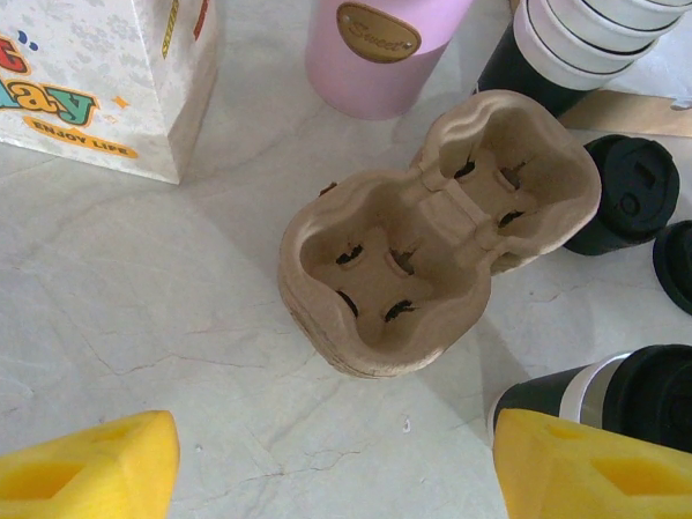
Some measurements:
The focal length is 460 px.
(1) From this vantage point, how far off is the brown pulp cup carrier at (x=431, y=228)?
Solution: 0.268 m or so.
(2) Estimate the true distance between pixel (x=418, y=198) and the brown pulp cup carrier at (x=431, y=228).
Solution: approx 0.022 m
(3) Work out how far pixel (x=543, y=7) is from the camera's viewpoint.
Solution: It's roughly 0.282 m from the lens.
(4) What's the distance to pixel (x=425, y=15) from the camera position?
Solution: 0.279 m.
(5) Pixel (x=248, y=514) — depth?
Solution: Around 0.271 m.
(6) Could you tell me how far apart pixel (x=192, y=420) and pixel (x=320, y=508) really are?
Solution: 0.098 m or so.
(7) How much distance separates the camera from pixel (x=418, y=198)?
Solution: Somewhere near 0.278 m.
